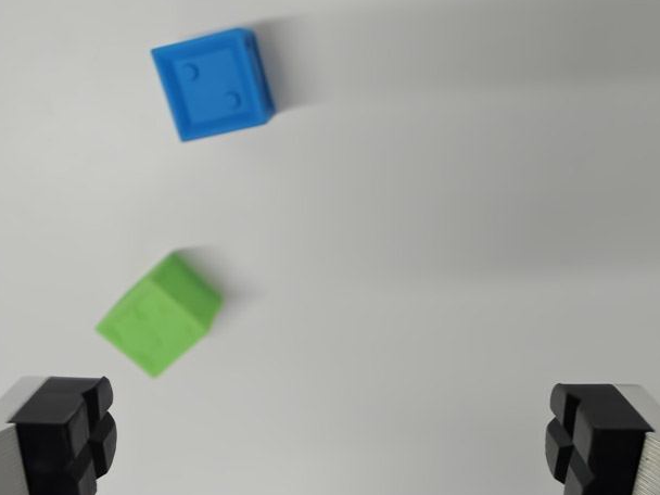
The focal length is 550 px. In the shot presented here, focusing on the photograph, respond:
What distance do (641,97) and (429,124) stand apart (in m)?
0.142

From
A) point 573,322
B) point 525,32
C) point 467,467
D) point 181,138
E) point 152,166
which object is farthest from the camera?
point 467,467

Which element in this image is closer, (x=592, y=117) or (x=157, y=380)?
(x=592, y=117)

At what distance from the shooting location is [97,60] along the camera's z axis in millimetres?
366

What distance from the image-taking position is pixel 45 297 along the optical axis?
421 millimetres

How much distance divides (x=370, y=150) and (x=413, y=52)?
0.226ft

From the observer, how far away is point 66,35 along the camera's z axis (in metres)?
0.361

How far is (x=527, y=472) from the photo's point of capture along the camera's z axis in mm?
468

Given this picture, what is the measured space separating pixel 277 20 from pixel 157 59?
0.085 meters

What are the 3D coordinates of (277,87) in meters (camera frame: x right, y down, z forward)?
(-0.035, -0.107, 0.369)

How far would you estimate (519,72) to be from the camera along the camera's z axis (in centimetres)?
36.4

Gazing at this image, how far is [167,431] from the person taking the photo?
45.8cm

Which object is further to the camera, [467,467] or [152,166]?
[467,467]

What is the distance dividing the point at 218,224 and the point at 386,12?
0.184 m

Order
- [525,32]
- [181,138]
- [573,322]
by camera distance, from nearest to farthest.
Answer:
[181,138] → [525,32] → [573,322]

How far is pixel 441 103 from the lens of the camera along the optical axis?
371 mm

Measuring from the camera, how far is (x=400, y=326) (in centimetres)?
42.5

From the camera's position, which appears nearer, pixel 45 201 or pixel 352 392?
pixel 45 201

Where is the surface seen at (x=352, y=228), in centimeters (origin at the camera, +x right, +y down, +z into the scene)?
(1.6, -1.4, 40.0)

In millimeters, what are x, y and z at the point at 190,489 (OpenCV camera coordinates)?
(-120, 208, 477)

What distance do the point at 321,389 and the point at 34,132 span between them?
0.281m

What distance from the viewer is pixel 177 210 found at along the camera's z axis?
397 millimetres

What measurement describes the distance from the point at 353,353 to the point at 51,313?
0.232 meters
